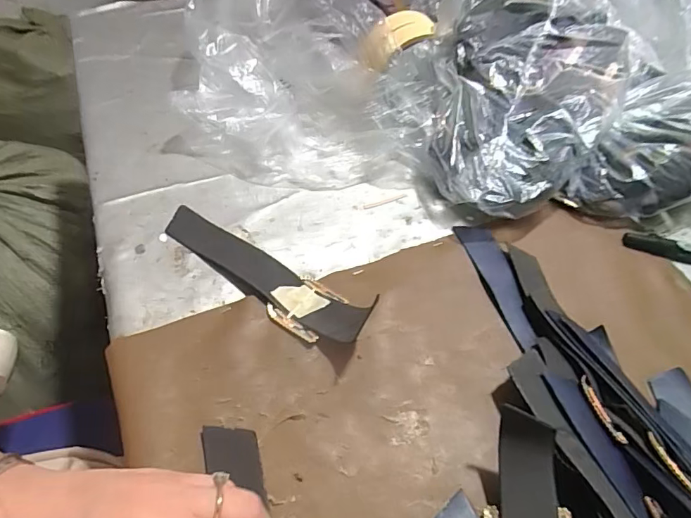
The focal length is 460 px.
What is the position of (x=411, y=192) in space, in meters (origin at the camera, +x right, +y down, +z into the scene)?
(0.063, -0.064, 0.443)

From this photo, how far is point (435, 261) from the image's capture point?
1.283 feet

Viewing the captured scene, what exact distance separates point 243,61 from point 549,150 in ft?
0.99

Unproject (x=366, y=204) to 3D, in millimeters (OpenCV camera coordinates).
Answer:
(19, -51, 431)

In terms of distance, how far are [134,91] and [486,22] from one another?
380 millimetres

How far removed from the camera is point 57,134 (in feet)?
3.46

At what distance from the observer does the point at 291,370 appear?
0.32 metres

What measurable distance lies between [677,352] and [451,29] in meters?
0.34

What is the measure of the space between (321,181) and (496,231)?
0.17m

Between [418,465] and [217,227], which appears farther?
[217,227]

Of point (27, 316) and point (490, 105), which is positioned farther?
point (27, 316)

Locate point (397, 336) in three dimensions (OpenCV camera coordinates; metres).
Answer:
(0.038, 0.058, 0.341)

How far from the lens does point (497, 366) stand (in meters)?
0.34

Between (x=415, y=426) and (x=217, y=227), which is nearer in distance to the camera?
(x=415, y=426)

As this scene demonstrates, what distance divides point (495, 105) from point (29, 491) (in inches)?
17.01

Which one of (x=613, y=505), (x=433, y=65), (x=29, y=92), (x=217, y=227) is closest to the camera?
(x=613, y=505)

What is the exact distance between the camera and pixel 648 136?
433mm

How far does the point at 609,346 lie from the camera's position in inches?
13.60

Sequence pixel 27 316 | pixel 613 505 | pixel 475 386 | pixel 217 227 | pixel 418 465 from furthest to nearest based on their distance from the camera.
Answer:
pixel 27 316, pixel 217 227, pixel 475 386, pixel 418 465, pixel 613 505

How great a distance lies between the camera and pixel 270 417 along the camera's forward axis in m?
0.30

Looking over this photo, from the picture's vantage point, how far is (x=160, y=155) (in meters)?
0.45

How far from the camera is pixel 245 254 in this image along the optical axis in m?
0.37

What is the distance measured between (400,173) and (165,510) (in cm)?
35.1
